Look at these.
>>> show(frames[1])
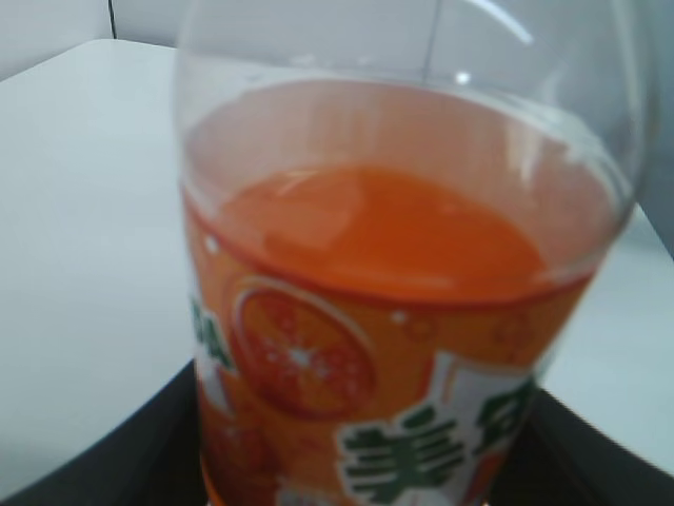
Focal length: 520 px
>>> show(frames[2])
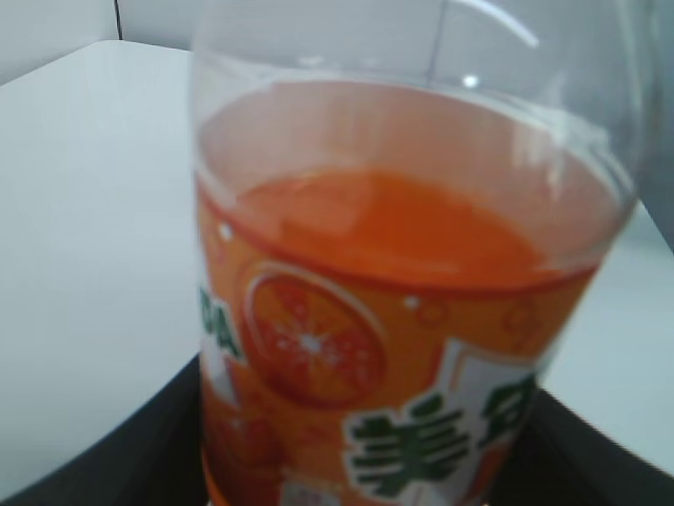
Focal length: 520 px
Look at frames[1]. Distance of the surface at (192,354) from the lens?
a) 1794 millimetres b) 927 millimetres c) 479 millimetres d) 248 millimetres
d) 248 millimetres
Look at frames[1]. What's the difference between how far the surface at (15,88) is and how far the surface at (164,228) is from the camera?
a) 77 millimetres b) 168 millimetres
b) 168 millimetres
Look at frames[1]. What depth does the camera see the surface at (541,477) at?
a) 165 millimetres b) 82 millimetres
b) 82 millimetres
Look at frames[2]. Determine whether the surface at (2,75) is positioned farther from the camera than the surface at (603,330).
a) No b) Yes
b) Yes
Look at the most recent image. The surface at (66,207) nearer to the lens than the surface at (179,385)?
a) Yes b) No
b) No
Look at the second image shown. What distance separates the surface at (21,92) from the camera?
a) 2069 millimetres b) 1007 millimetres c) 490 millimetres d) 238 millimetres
c) 490 millimetres
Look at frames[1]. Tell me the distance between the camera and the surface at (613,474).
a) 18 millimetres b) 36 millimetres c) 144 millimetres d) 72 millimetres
d) 72 millimetres
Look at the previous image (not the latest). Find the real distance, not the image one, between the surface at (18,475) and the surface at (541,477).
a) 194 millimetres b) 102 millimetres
a) 194 millimetres
